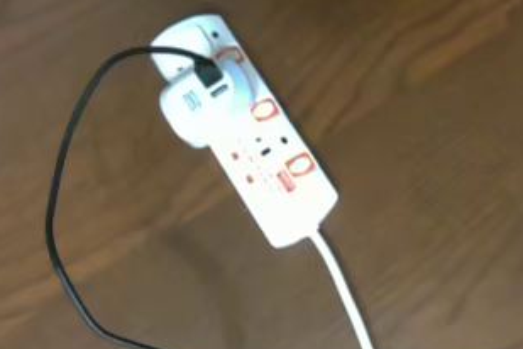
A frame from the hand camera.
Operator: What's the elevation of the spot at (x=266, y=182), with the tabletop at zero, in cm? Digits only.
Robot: 2.6
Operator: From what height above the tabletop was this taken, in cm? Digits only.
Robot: 44.6
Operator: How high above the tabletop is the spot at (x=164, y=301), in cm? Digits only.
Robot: 0.0
